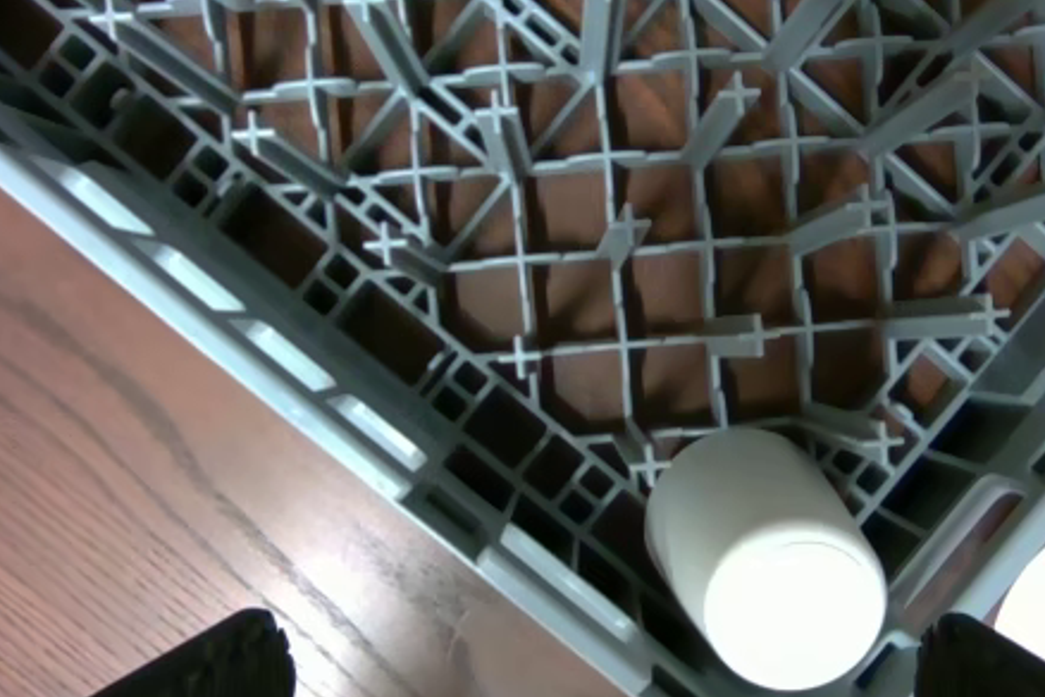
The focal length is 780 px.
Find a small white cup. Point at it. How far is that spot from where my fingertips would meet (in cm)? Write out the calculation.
Where the fingertips would meet: at (587, 660), depth ~ 9.5 cm
Small white cup: at (757, 540), depth ~ 23.3 cm
Forward = object depth - fingertip depth = 23.3 - 9.5 = 13.8 cm
Right of the fingertips ~ 5.0 cm
Down from the fingertips ~ 1.3 cm
Distance = sqrt(forward**2 + right**2 + down**2) = sqrt(13.8**2 + 5.0**2 + 1.3**2) = 14.7 cm
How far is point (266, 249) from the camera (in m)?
0.317
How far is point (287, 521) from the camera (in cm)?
33.2
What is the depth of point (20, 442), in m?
0.327
